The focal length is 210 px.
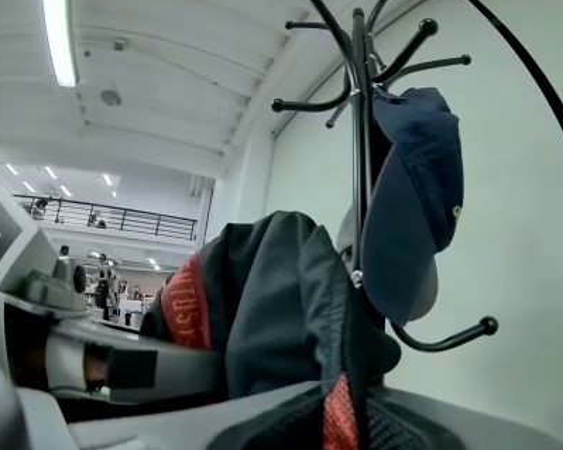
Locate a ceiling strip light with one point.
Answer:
[57,14]

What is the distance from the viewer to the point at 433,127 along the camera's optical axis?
5.23 inches

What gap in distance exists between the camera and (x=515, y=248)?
0.909 ft

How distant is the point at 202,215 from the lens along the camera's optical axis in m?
6.464

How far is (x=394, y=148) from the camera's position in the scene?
146 millimetres

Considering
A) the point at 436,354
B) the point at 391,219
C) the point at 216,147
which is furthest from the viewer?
the point at 216,147

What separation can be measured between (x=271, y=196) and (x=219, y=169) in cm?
151.9

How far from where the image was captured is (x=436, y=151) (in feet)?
0.432

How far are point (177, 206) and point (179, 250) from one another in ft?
4.365

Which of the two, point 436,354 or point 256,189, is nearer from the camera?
point 436,354

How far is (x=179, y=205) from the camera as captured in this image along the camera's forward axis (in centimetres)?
681.7

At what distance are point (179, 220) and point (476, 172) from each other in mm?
7446

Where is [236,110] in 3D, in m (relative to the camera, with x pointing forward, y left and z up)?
(2.277, 0.505, 1.198)

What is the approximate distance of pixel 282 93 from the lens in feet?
5.592

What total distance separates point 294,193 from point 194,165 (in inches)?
79.37

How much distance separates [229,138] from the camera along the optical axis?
2.681 meters

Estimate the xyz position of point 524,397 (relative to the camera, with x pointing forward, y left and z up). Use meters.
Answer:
(0.147, -0.459, -0.318)

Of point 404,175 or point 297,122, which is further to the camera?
point 297,122
